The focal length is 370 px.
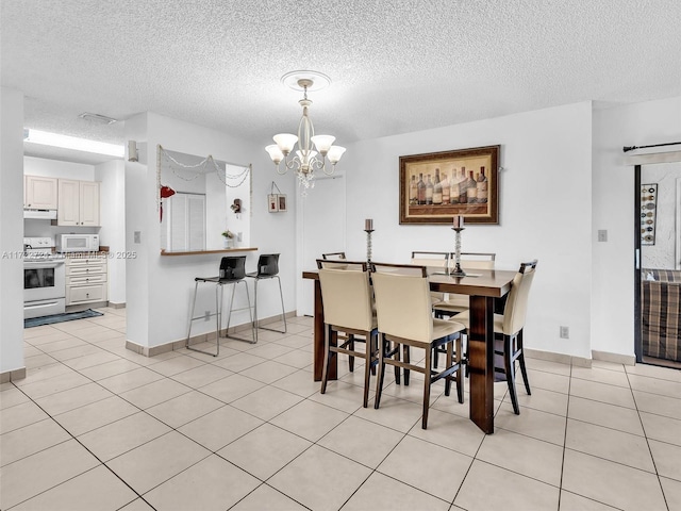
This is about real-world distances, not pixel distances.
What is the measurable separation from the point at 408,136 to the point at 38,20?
135 inches

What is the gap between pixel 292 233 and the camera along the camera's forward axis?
5449 millimetres

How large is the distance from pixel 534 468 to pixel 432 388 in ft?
3.50

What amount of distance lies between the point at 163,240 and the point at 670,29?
679cm

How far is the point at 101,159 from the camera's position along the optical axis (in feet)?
19.1

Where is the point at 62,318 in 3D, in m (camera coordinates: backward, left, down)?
(-5.34, 3.98, 0.91)

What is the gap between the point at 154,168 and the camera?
3.79 metres

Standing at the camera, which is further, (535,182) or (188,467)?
(535,182)

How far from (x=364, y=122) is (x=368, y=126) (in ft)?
0.44

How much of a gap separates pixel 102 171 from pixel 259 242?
336 centimetres

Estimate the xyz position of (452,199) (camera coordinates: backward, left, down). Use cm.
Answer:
(-413, -124, -62)

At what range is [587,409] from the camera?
2.60m

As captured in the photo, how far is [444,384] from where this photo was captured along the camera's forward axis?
305 cm

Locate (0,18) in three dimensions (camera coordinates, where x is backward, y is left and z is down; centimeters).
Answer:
(-211, 192, -133)

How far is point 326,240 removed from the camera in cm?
523

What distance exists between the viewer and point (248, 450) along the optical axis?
209 cm

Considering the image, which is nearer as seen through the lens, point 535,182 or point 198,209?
point 535,182

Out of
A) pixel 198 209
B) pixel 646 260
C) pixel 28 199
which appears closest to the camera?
pixel 646 260

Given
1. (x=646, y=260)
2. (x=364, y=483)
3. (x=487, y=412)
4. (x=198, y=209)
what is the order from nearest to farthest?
(x=364, y=483)
(x=487, y=412)
(x=646, y=260)
(x=198, y=209)

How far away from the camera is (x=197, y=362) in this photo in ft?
11.8

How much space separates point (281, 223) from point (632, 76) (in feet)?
13.1

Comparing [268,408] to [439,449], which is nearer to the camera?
[439,449]

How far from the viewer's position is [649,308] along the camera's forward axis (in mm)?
3473
